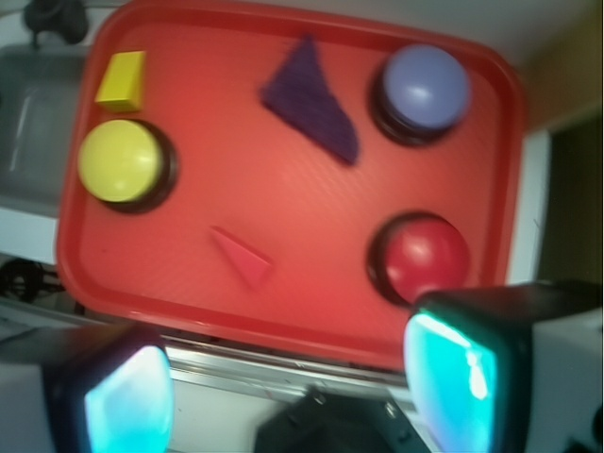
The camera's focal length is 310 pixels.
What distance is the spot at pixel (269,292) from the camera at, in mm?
286 millimeters
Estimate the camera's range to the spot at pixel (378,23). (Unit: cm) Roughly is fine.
28 centimeters
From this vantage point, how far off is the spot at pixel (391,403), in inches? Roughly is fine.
10 inches
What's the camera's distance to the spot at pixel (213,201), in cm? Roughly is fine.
29 centimeters
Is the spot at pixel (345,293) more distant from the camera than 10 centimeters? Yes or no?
yes
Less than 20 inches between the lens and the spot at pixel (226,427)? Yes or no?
yes
